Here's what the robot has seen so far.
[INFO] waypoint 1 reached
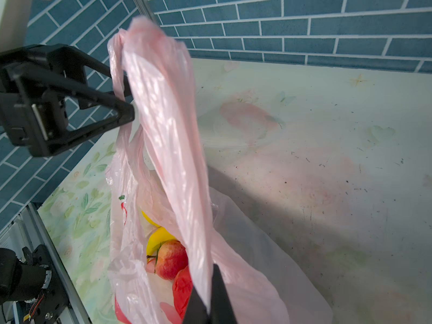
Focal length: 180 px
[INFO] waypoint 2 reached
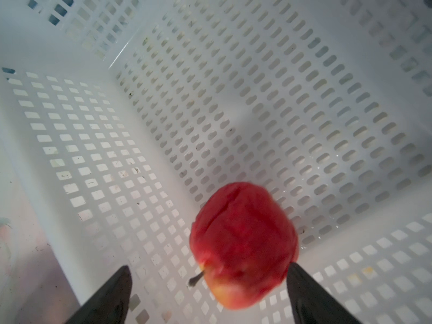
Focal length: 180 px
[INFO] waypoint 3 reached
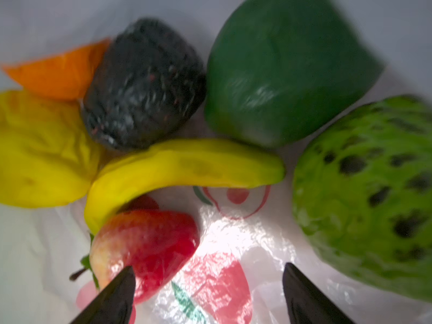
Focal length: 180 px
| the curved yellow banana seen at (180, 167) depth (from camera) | 104 mm |
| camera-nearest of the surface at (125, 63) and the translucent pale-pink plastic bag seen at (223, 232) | the surface at (125, 63) |
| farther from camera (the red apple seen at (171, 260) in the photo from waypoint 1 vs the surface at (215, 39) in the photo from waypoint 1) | the surface at (215, 39) in the photo from waypoint 1 |
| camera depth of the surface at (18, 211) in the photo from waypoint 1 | 544 mm |
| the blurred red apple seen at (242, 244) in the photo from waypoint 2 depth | 122 mm |
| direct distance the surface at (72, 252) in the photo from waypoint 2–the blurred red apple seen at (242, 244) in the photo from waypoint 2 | 107 mm |
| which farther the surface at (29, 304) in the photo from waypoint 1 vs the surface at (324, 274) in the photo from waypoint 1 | the surface at (29, 304) in the photo from waypoint 1 |
